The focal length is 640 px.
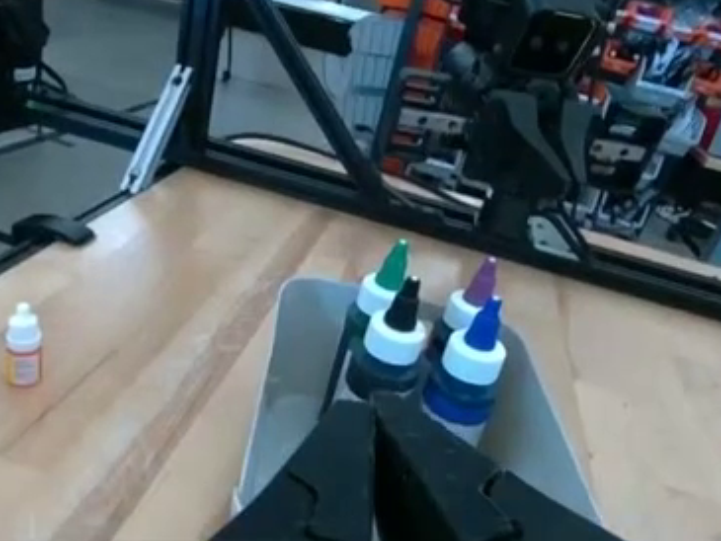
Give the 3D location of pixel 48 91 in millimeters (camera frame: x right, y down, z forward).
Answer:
(-374, -214, 743)

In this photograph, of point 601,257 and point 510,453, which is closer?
point 510,453

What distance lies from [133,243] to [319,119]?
0.808 ft

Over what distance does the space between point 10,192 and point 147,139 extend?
2.090 meters

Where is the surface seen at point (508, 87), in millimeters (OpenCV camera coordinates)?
(89, -111, 406)

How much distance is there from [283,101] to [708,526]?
4.020 m

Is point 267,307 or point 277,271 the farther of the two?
point 277,271

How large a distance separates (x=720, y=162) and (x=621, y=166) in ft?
6.410

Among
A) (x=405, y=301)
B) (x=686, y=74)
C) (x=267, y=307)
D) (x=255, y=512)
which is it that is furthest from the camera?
(x=686, y=74)

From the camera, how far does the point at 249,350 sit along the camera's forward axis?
0.424 m

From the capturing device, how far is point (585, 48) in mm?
412

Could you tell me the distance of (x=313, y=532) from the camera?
0.193ft

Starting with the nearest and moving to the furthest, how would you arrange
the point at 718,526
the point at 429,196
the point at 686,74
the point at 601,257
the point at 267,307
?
the point at 718,526 → the point at 267,307 → the point at 601,257 → the point at 429,196 → the point at 686,74

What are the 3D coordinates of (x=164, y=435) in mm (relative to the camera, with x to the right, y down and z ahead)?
(-106, 89, 334)

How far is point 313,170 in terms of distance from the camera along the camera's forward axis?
728 millimetres

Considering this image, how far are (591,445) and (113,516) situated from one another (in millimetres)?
300

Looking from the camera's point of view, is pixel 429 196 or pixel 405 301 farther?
pixel 429 196

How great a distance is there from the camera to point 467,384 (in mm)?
298

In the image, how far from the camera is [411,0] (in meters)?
2.461

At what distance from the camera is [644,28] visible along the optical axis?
2005 millimetres

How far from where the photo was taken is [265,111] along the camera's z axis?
12.693ft

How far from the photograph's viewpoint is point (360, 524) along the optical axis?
6.1 cm

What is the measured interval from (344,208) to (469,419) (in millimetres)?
420
